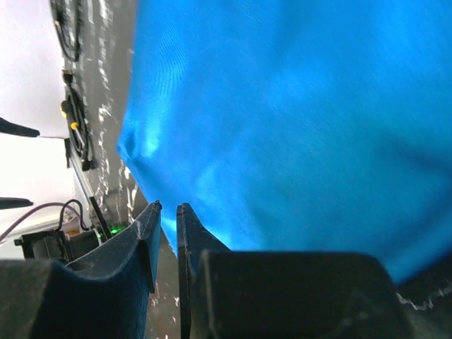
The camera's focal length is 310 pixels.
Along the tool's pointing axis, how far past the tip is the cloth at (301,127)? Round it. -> ~2cm
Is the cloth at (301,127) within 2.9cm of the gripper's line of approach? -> no
